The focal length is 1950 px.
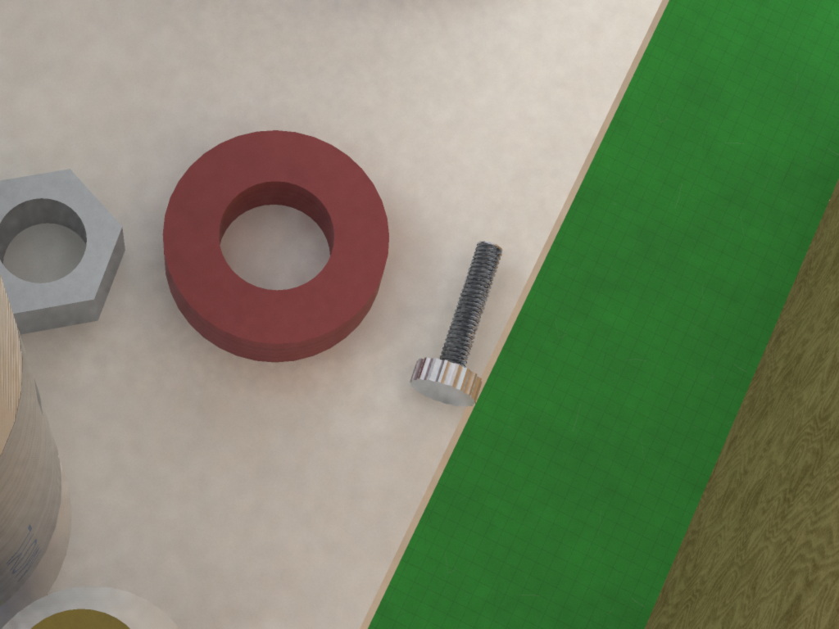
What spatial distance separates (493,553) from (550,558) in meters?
0.04

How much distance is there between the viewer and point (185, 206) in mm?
540

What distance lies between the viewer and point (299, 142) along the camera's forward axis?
0.55m

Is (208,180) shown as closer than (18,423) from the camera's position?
No

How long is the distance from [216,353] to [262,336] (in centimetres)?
2.3

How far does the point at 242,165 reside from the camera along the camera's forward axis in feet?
1.79

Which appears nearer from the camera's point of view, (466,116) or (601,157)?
(466,116)

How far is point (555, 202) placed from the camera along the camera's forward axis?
0.57 metres

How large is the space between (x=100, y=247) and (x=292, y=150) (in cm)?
6.1

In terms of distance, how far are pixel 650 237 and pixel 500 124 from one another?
2.285 feet

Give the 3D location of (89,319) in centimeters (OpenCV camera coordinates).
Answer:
(-9.2, 0.1, 54.4)

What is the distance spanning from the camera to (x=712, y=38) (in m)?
1.31

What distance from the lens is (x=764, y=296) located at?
1.26m

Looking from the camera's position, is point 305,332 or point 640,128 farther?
point 640,128

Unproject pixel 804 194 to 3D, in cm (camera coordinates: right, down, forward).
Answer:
(25.4, -7.9, 128.3)

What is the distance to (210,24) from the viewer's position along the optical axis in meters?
0.58

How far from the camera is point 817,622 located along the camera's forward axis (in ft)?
2.49

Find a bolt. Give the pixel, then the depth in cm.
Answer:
[451,365], 53.5 cm
